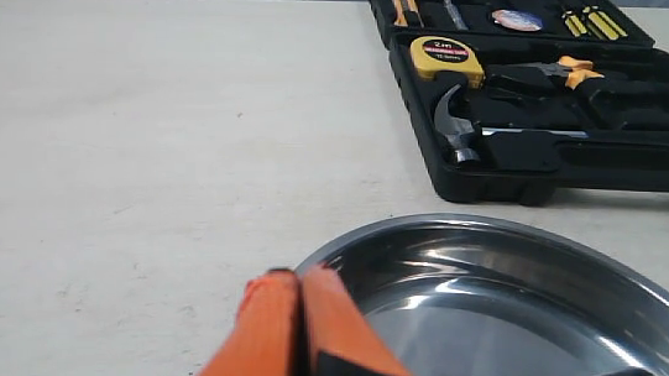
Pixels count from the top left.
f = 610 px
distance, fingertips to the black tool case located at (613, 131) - 424 millimeters
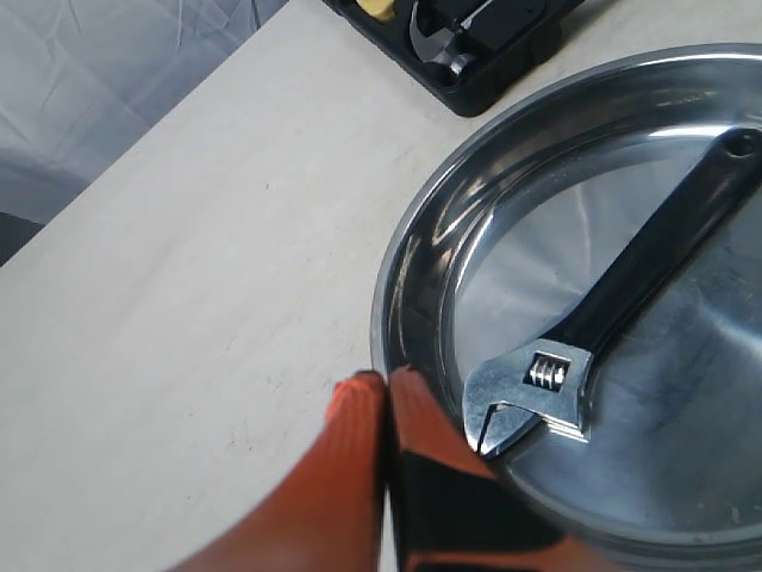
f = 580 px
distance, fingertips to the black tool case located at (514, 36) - 298 millimeters
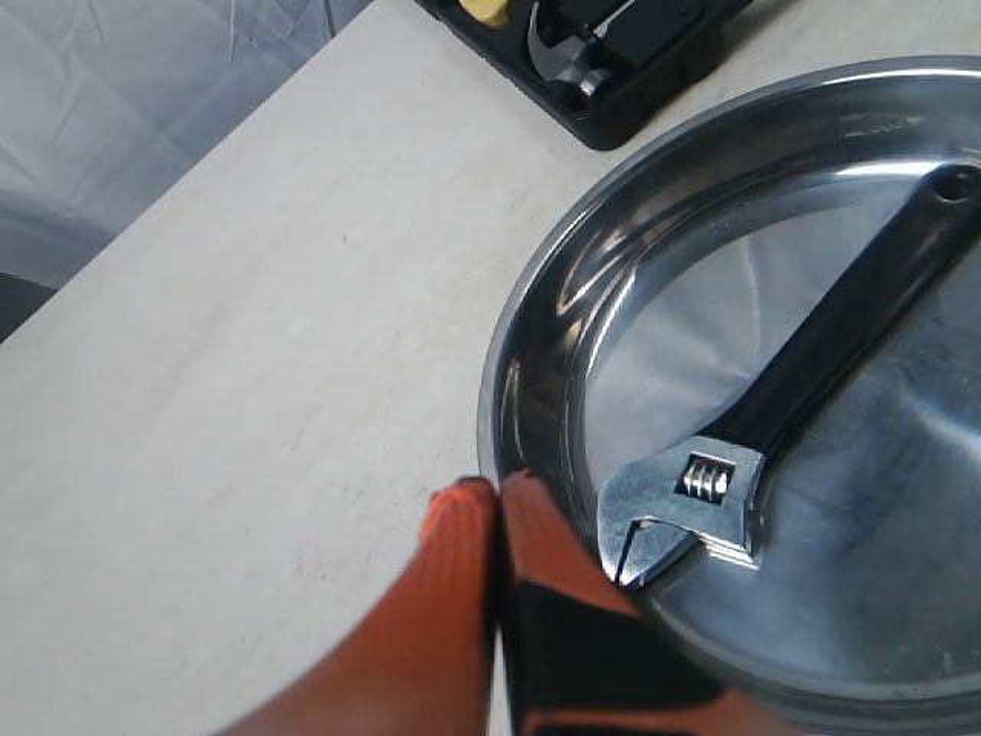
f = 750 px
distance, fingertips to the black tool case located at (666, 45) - 298 millimeters
